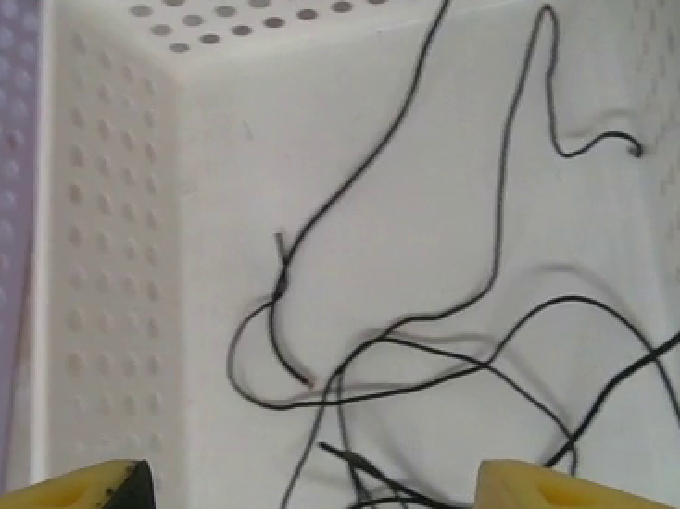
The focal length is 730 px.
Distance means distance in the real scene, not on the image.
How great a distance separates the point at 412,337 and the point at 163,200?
0.399ft

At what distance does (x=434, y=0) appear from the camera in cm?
28.7

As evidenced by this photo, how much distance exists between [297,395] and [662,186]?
6.05 inches

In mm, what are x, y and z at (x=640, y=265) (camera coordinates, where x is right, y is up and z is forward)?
(106, -4, 262)

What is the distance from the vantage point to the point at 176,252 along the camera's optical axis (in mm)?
313

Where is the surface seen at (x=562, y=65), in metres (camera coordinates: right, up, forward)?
(0.084, 0.071, 0.274)

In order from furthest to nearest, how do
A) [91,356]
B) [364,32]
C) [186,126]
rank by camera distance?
[186,126] → [364,32] → [91,356]

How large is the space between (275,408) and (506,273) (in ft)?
0.34

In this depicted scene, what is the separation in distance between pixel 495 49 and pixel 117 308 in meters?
0.18

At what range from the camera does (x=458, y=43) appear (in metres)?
0.29

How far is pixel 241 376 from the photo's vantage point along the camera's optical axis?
0.975 ft

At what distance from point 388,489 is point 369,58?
17.1 cm

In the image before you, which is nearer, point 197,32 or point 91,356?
point 91,356

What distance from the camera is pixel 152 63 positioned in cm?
31.7

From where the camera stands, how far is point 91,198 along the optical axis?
271 millimetres

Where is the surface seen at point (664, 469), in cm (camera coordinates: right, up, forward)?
(10.8, -7.2, 25.1)

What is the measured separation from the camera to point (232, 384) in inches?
11.73

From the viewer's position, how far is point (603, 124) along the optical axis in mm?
272

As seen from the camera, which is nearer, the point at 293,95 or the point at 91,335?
the point at 91,335

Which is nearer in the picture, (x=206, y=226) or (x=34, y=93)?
(x=206, y=226)

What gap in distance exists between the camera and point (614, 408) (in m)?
0.26

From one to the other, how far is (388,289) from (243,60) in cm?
12.1

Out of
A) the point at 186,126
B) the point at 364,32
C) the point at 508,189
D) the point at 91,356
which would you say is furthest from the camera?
the point at 186,126
